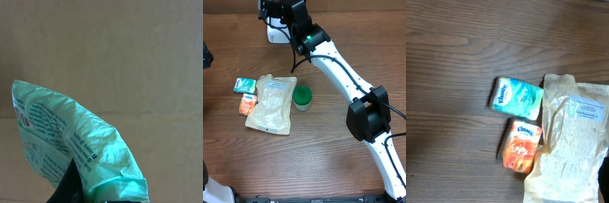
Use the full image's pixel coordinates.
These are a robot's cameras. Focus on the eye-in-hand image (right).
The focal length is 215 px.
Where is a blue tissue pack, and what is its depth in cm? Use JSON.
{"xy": [517, 97], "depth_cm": 32.7}
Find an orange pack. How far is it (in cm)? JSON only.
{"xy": [520, 145], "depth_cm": 33.2}
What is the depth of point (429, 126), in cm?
33.0
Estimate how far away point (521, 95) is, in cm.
32.9
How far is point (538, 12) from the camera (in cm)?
36.5
